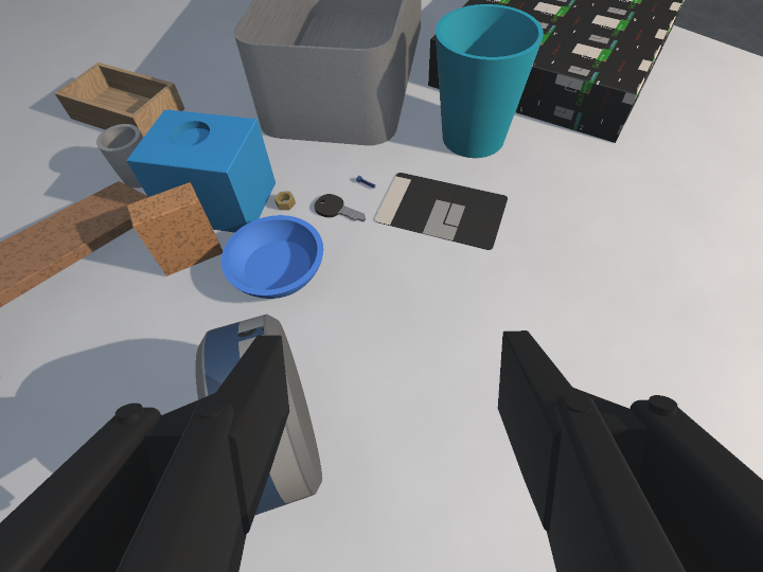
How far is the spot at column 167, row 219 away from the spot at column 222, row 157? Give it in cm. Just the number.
5.2
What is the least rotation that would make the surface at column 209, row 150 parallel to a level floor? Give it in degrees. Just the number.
0
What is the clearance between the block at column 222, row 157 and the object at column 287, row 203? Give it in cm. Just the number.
0.8
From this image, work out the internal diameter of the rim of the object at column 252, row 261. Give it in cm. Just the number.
5.8
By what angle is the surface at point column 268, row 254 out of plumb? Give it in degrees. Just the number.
90
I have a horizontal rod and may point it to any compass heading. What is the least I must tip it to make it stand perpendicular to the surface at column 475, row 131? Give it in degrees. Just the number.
7
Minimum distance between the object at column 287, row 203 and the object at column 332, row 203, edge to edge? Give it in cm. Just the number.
1.5
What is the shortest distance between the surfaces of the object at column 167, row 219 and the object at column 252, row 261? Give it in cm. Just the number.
0.9
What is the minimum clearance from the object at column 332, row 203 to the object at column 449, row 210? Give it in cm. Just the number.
0.6
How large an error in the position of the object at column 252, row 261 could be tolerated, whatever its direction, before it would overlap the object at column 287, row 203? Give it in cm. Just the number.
2.4
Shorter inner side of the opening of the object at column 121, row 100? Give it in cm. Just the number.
4.4
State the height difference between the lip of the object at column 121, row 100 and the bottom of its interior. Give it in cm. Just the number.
2.1
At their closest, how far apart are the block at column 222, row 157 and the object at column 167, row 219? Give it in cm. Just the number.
0.5
